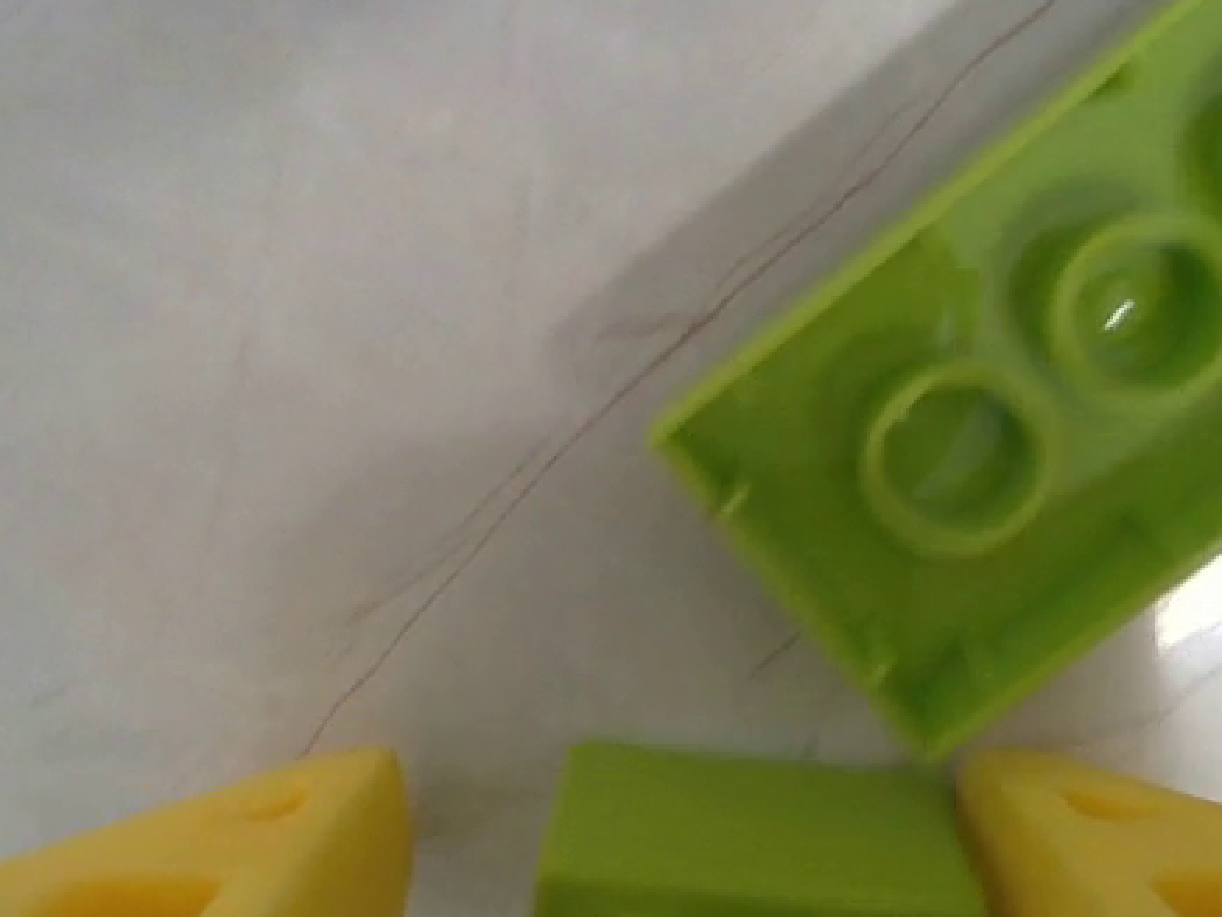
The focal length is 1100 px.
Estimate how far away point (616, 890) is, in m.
0.074
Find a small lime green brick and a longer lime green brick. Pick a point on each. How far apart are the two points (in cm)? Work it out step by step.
Small lime green brick: at (759, 907), depth ≈ 7.3 cm
Longer lime green brick: at (1108, 317), depth ≈ 7.7 cm
Difference in the image plane ≈ 4.7 cm
Depth difference = 7.7 - 7.3 = 0.4 cm
Straight-line distance = sqrt(difference in the image plane^2 + depth difference^2) = sqrt(4.7^2 + 0.4^2) = 4.7 cm
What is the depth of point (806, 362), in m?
0.078
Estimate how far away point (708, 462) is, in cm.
7.8
